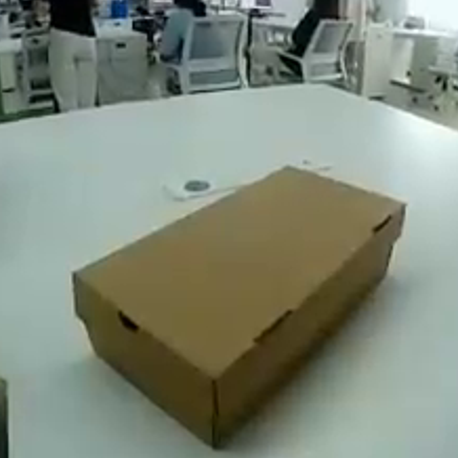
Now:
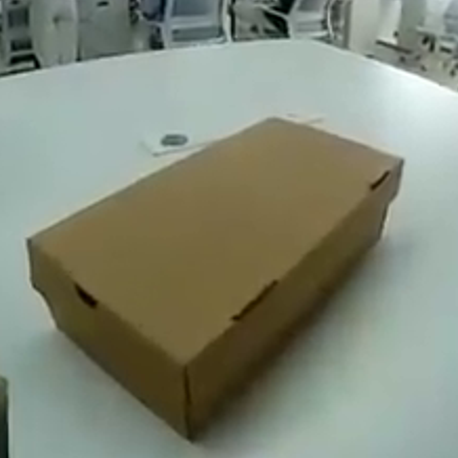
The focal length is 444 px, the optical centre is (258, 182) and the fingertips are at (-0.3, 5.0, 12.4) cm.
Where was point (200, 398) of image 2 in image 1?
[226, 410]
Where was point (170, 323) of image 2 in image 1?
[201, 343]
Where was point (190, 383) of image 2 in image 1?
[218, 396]
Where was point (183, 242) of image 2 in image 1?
[211, 278]
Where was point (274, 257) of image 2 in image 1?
[288, 290]
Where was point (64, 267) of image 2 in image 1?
[107, 297]
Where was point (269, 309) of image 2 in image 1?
[284, 337]
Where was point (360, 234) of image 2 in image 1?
[366, 272]
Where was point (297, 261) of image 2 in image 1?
[309, 294]
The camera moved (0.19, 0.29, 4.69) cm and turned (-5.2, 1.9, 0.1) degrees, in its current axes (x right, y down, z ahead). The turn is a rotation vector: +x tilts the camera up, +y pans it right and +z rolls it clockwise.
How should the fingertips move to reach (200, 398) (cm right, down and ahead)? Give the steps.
Same point in image 1: (226, 410)
Lens distortion: too large to triangulate
Depth ≈ 23.2 cm
Right of the camera ≈ -3.3 cm
Down from the camera ≈ 12.4 cm
Offset = (right, down, depth) − fingertips = (-3.3, 12.4, 23.2) − (-0.3, 5.0, 12.4) = (-3.0, 7.4, 10.8) cm
Between the fingers? no
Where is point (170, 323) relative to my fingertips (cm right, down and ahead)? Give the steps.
Same point in image 1: (201, 343)
Lens distortion: too large to triangulate
Depth ≈ 22.4 cm
Right of the camera ≈ -4.7 cm
Down from the camera ≈ 7.5 cm
Offset = (right, down, depth) − fingertips = (-4.7, 7.5, 22.4) − (-0.3, 5.0, 12.4) = (-4.4, 2.5, 10.0) cm
Between the fingers? no
